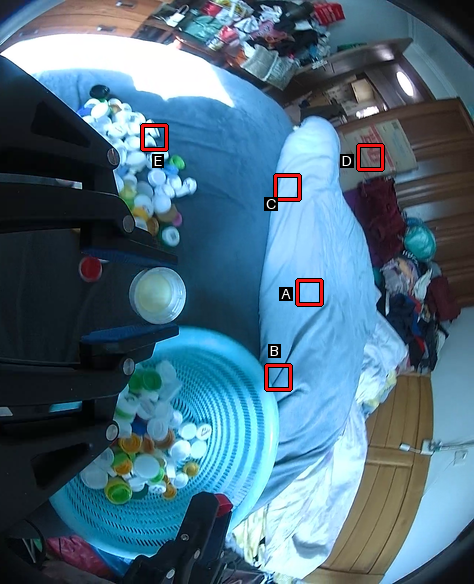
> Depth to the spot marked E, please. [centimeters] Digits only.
34.8
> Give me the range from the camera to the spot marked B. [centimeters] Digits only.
44.8
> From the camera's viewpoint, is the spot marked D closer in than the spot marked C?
no
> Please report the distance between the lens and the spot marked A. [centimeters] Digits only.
60.2
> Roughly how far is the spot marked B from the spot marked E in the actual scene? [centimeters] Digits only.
56.0
